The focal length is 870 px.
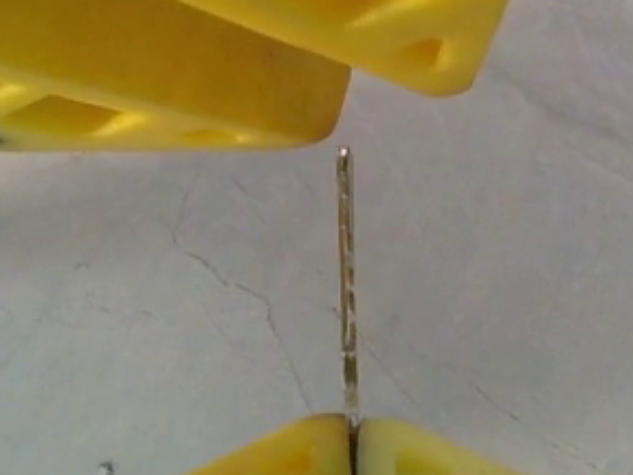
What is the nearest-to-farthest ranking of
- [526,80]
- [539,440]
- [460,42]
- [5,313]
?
1. [460,42]
2. [539,440]
3. [5,313]
4. [526,80]

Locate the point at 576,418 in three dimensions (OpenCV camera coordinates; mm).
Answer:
(67, 46, 227)

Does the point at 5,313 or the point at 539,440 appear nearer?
the point at 539,440

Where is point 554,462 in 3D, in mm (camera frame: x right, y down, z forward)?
(60, 56, 221)

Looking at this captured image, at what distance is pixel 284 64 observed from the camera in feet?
0.279

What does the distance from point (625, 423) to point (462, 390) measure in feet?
0.138

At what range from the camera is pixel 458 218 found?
10.34 inches

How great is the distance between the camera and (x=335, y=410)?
234mm

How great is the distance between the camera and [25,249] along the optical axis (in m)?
0.258

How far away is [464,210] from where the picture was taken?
0.264m

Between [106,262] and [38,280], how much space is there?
20 mm

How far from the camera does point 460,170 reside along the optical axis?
272 mm

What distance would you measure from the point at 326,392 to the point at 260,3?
0.183 meters

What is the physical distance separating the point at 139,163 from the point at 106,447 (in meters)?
0.091

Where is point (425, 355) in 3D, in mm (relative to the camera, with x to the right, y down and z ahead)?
(30, 31, 238)

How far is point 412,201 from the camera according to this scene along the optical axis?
26.6cm

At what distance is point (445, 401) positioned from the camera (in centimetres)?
23.1

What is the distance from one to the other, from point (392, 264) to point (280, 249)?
0.033 meters

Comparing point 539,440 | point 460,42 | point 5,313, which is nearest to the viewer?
point 460,42

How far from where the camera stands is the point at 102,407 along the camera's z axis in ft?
0.760

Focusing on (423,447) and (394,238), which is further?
(394,238)

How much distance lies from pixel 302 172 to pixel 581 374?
0.102 m

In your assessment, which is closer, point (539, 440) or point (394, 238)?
point (539, 440)
